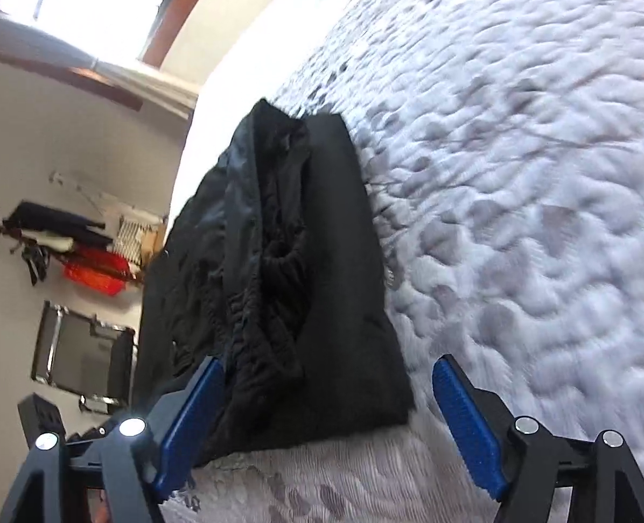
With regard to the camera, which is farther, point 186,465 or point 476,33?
point 476,33

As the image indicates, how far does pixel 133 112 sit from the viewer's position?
1.860m

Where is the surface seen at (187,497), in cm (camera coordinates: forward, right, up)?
(29.9, -16.5, -28.4)

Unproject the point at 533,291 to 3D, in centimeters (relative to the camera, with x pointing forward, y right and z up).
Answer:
(10.9, 8.3, -1.1)

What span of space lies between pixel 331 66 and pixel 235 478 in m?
0.458

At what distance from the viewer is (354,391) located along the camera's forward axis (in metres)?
0.119

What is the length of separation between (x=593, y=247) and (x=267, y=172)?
152 millimetres

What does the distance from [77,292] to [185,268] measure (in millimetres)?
2320

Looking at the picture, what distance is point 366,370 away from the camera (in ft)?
0.394

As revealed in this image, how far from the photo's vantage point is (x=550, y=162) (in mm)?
114

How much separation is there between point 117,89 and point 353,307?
7.728 feet

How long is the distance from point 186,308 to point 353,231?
13.4 centimetres

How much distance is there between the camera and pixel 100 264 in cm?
185.6

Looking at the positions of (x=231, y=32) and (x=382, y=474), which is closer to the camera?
(x=382, y=474)

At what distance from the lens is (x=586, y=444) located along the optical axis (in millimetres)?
58

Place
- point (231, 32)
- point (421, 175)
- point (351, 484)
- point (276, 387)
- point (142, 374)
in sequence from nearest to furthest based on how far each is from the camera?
1. point (276, 387)
2. point (351, 484)
3. point (421, 175)
4. point (142, 374)
5. point (231, 32)

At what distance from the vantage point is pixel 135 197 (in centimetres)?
240.9

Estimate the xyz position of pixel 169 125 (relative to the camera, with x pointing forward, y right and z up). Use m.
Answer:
(2.023, -1.082, 0.970)

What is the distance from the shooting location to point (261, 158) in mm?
162

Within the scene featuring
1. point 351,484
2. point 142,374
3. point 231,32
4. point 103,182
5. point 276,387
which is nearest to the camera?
point 276,387

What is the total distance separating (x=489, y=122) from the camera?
0.147 meters

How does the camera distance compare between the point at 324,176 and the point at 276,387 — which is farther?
the point at 324,176

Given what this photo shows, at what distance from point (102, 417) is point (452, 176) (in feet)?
7.608
